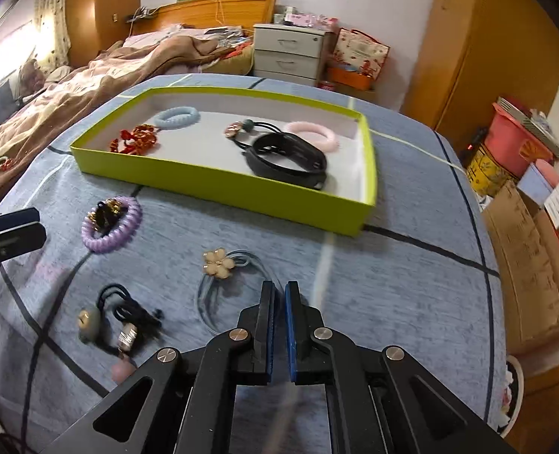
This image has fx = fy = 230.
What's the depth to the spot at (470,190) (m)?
I'd estimate 0.217 meters.

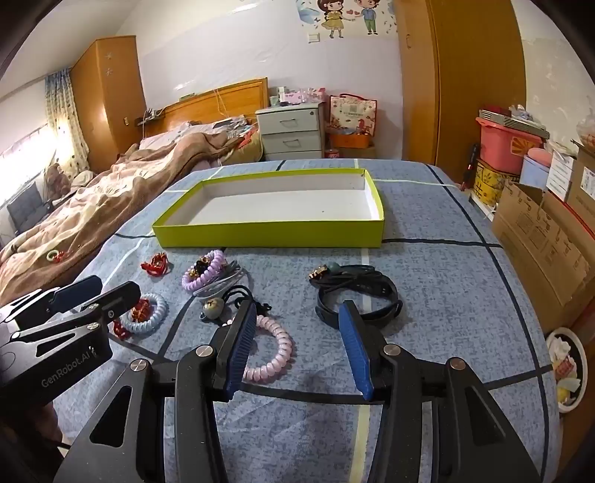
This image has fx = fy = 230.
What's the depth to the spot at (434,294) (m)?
I'd estimate 0.167 meters.

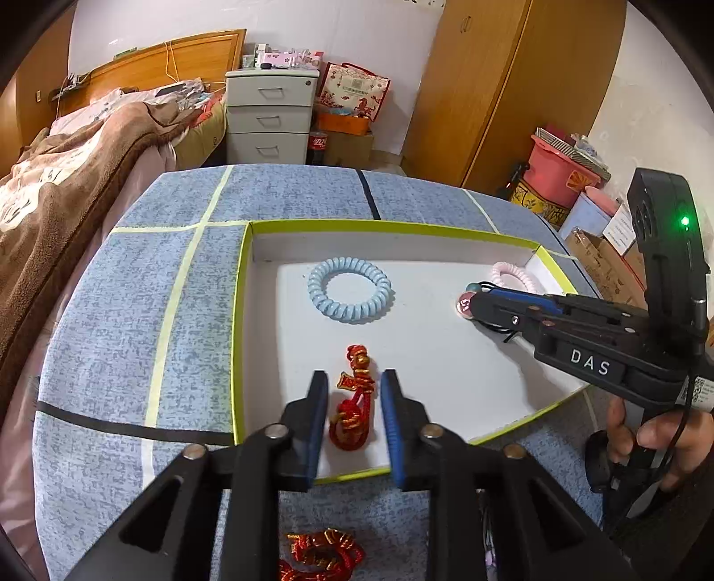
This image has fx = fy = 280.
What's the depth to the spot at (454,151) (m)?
I'd estimate 0.969 meters.

